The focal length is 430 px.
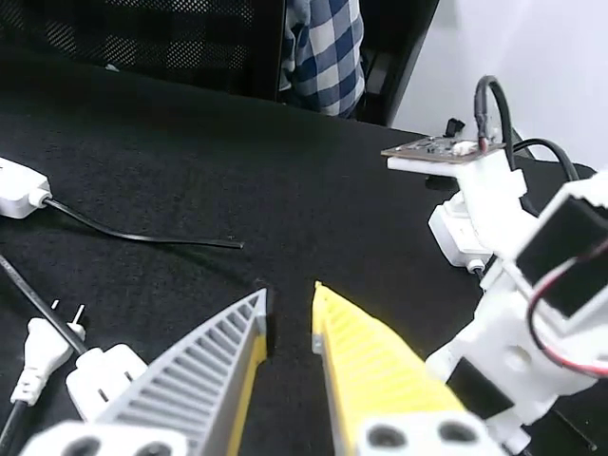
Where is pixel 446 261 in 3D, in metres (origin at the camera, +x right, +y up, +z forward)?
(0.108, -0.027, 0.306)

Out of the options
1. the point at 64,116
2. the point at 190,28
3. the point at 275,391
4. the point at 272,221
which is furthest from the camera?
the point at 190,28

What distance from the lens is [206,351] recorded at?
0.097m

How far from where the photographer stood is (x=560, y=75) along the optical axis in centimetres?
115.9

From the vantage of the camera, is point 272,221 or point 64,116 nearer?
point 272,221

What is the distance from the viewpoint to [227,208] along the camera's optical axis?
30.4 cm

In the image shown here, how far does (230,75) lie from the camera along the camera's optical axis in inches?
18.80

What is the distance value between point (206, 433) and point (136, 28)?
455 millimetres

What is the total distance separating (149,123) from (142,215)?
11.1 centimetres

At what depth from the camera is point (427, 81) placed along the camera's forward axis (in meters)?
1.600

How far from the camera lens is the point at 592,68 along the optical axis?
104.6 centimetres

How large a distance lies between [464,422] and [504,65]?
159.7 centimetres

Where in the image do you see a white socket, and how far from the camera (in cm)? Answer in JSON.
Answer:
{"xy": [105, 375], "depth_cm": 18.3}

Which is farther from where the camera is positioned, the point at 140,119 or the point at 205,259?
the point at 140,119

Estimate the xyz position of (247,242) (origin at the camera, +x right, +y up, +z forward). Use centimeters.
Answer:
(-3.0, -1.3, 28.3)

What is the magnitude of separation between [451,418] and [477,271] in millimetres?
245

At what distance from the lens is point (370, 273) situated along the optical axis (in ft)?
0.931

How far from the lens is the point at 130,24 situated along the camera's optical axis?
43.6cm
